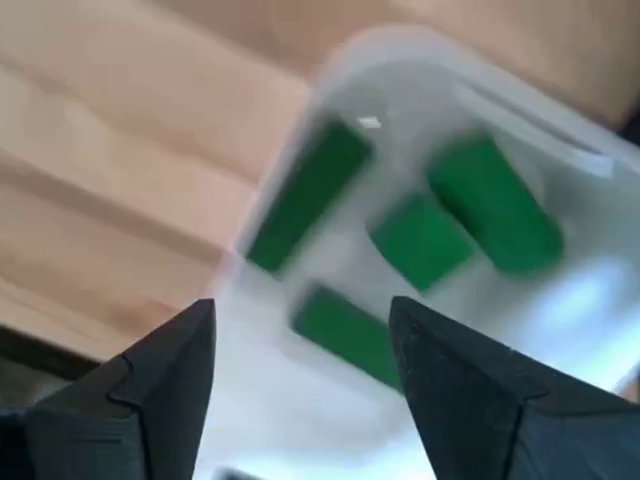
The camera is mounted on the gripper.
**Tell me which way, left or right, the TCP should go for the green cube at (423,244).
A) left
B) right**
B

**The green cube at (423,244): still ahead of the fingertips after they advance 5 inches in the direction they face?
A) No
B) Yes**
A

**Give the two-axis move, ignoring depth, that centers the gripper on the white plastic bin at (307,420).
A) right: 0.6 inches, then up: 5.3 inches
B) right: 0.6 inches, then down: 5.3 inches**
B

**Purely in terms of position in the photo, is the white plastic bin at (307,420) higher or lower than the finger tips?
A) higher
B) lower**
B

